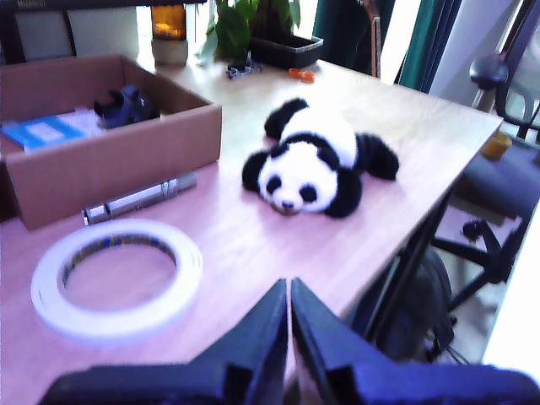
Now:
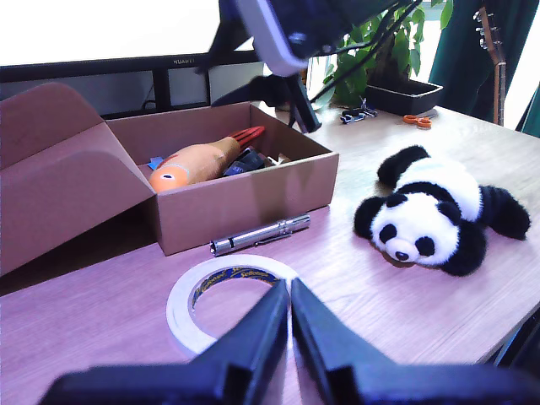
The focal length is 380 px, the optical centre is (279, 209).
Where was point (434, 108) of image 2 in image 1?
[317, 61]
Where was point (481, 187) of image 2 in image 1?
[356, 135]
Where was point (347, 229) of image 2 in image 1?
[235, 184]
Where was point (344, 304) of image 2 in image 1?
[234, 257]
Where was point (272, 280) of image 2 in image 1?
[159, 244]
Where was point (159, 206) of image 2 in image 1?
[10, 176]
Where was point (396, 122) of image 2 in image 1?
[282, 76]
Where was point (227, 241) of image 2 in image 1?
[102, 208]
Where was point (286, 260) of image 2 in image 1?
[172, 221]
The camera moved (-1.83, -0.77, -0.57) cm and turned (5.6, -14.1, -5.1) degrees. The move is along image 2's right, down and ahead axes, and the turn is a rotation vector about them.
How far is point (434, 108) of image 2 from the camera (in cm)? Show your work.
In image 1: (317, 61)
Lens distortion: small
Corrected for the turn = (317, 61) rotated by (-5.6, 14.1, 5.1) degrees = (425, 103)
Disparity in x = 425 - 434 = -9 px, too small to triangulate
Estimated depth ≈ 81.3 cm
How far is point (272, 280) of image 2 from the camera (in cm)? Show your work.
In image 1: (159, 244)
Lens distortion: small
Corrected for the turn = (159, 244) rotated by (-5.6, 14.1, 5.1) degrees = (251, 273)
Disparity in x = 251 - 272 = -21 px
Pixels from centre = 251 - 279 = -28 px
Depth = (focal length × move right - pixels from centre × move ahead) / disparity = (380 × (-1.83) - (-28) × (-0.57)) / (-21) = (-695.4 - 15.96) / (-21) = -711.36 / (-21) = 33.9 cm
